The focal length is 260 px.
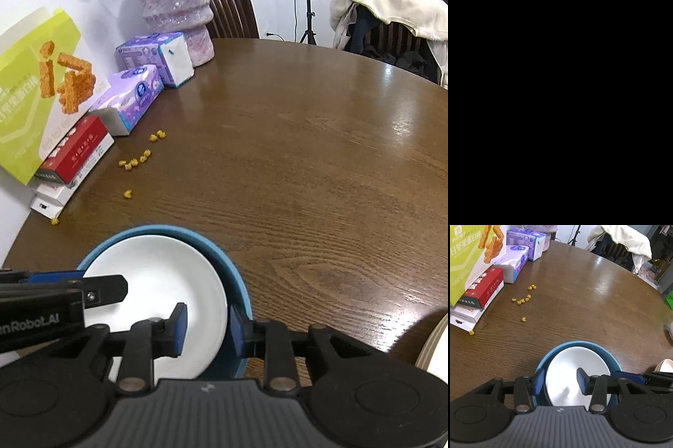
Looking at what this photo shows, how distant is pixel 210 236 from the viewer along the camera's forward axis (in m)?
0.271

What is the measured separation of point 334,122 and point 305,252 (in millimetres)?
221

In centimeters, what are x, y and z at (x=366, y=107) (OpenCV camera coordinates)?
(24.2, -20.3, 35.6)

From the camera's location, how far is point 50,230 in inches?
12.52

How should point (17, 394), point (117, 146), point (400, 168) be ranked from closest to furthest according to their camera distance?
point (17, 394), point (400, 168), point (117, 146)

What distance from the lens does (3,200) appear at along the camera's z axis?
11.71 inches

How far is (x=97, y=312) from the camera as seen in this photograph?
15.6 cm

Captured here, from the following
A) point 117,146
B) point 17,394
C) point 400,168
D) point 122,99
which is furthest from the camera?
point 117,146

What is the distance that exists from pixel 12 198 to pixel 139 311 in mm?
343

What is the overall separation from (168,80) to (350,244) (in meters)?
0.422

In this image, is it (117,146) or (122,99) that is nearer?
(122,99)

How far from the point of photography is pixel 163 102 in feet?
1.399

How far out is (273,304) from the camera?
22.6 cm

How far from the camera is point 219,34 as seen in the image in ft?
2.350

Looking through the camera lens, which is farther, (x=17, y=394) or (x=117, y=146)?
(x=117, y=146)

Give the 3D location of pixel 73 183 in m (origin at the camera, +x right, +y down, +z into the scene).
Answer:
(-0.223, -0.065, 0.333)

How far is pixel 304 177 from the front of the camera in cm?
29.4

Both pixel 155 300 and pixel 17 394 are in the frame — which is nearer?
pixel 17 394

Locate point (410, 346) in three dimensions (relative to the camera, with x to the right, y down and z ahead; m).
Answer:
(0.186, 0.113, 0.181)

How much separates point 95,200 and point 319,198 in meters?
0.293

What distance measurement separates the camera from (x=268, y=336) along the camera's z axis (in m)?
0.084

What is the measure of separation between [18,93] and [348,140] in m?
0.451

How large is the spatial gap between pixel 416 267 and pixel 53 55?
1.733 feet
